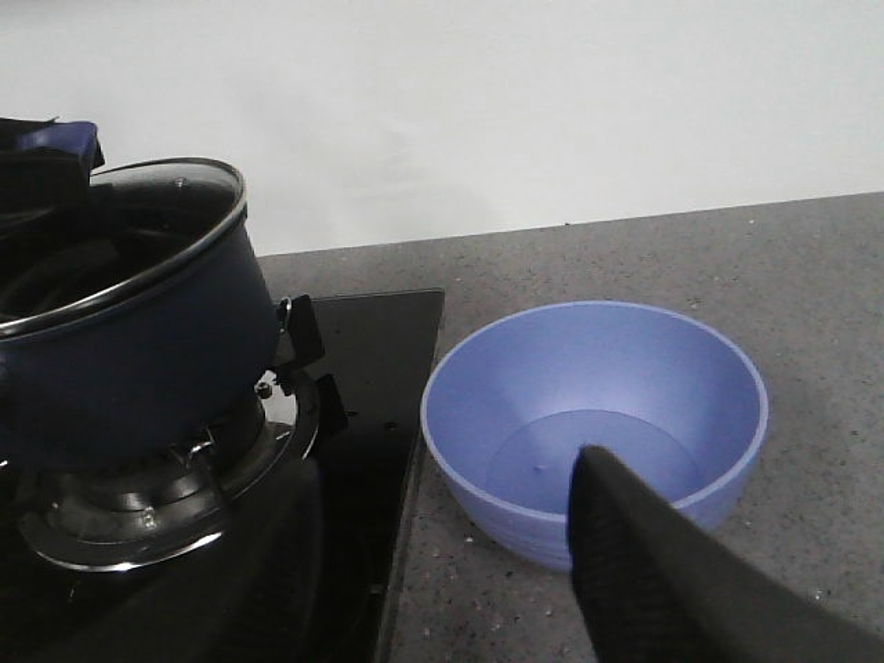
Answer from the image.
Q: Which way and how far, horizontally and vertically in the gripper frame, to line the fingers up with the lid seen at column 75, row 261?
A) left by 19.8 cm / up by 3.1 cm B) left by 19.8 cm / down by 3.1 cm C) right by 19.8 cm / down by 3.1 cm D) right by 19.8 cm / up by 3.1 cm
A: B
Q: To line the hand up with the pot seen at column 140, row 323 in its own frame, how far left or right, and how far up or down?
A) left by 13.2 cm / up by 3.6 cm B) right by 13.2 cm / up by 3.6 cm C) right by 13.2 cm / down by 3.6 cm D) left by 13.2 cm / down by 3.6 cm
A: D
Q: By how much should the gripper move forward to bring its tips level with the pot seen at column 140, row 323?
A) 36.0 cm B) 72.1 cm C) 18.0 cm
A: C
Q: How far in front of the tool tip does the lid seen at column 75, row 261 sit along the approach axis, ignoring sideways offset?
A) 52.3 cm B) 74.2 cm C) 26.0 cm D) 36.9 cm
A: C
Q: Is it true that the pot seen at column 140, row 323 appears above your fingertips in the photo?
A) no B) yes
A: B
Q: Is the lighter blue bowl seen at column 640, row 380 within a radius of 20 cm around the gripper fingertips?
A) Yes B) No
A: B
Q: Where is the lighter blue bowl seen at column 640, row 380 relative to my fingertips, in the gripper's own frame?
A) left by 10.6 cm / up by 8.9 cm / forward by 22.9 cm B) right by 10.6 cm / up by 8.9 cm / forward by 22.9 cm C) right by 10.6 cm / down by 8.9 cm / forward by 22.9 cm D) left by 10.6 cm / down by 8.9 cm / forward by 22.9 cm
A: C
